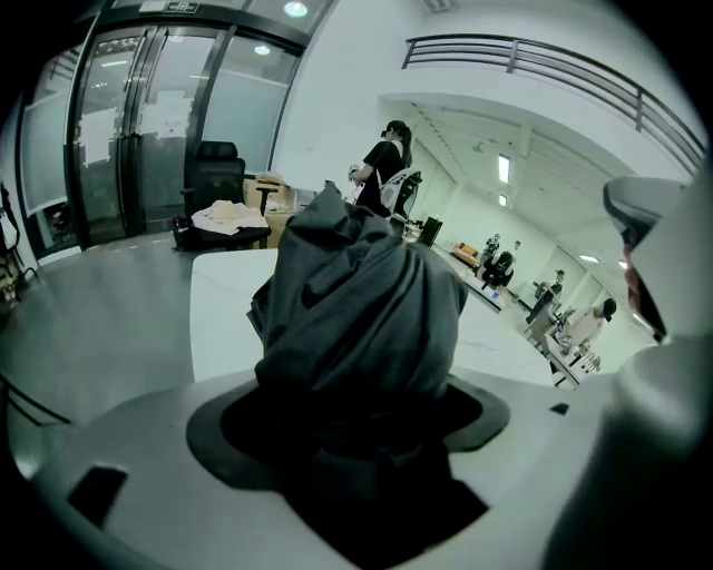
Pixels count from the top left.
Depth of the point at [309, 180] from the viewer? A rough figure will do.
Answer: Approximately 7 feet.
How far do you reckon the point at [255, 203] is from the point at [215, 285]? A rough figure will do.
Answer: Approximately 5 feet.
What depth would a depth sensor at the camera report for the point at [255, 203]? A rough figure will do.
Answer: Approximately 4 feet.
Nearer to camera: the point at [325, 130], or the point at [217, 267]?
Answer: The point at [217, 267].
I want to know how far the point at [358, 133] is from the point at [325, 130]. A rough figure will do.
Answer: Approximately 2 feet.
